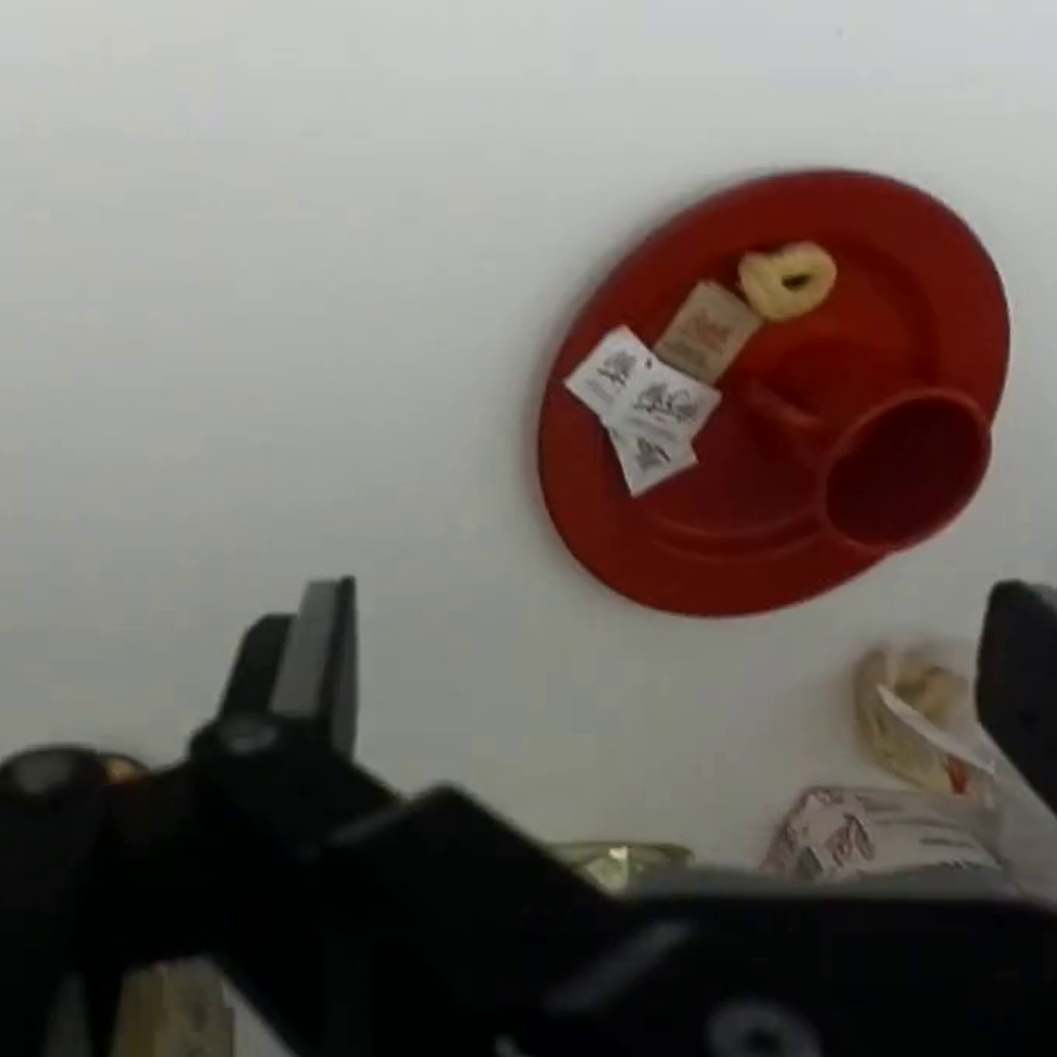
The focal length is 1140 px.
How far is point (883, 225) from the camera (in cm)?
55.9
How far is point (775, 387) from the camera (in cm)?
59.2
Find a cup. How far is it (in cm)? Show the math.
Pixel: (905, 474)
Edge pixels: (829, 353), (941, 528)
Span in pixels = √((941 − 829)² + (528 − 353)²) = 208 px
Real span ≈ 10.7 cm
Depth = focal length × real span / span in pixels = 1140 × 10.7 / 208 = 58.6 cm
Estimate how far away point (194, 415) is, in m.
0.556
